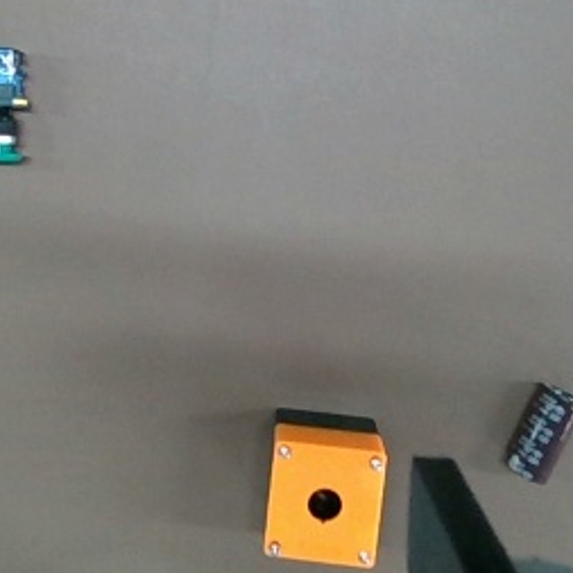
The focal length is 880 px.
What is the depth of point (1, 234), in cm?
62.4
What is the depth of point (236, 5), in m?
0.603
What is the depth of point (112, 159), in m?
0.616
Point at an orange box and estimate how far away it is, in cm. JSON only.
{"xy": [331, 460], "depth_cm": 56.3}
